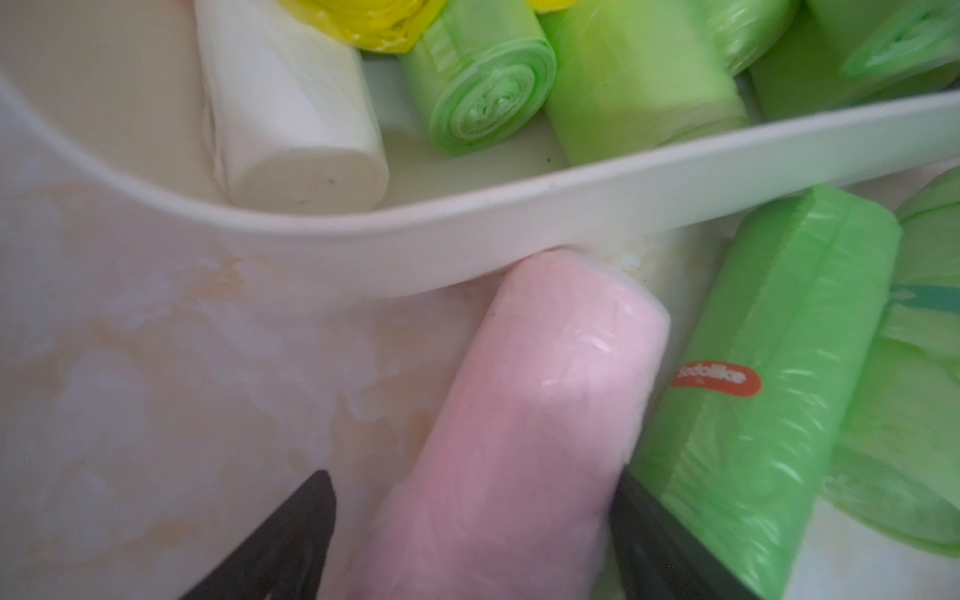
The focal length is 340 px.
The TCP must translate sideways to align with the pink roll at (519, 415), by 0.4 inches right.
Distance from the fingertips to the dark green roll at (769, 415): 3.3 inches.
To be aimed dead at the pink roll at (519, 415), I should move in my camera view up.
